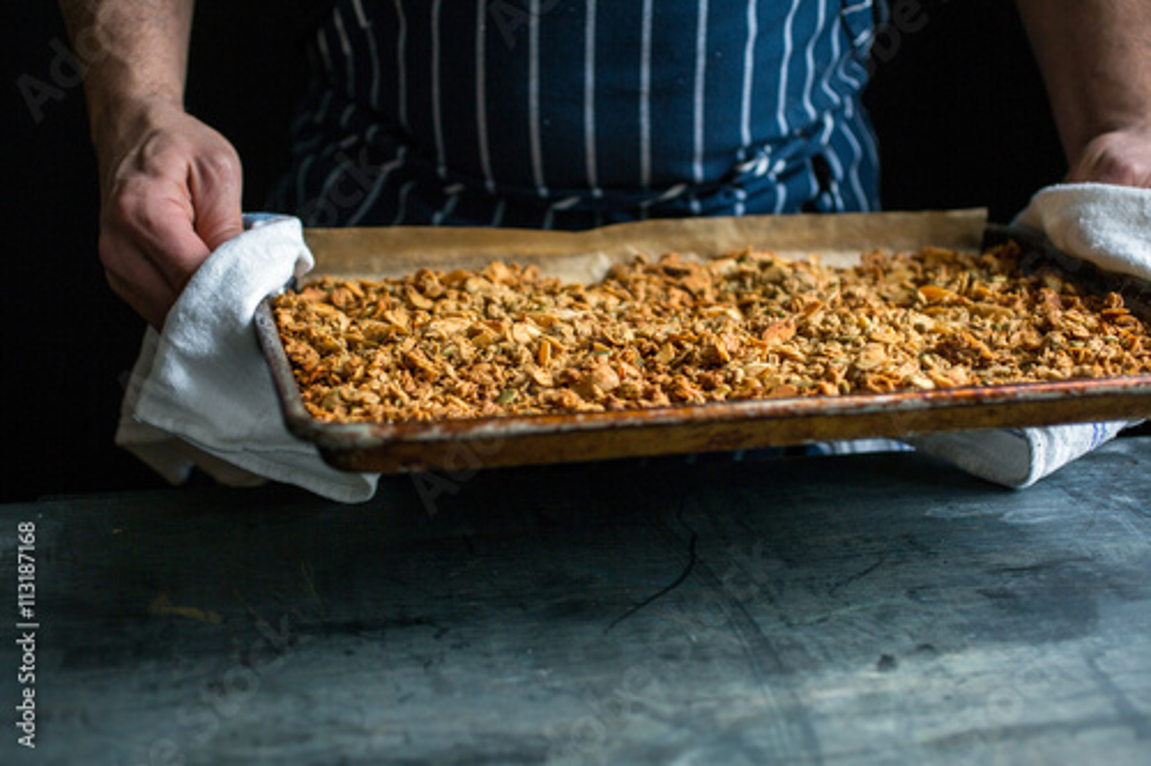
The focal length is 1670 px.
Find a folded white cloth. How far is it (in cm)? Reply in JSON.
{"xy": [226, 376], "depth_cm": 85.6}
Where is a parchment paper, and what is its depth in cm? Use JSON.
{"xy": [636, 238], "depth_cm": 103.3}
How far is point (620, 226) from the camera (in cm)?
103.4
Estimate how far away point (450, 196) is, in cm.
108.5
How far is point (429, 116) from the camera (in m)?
1.060
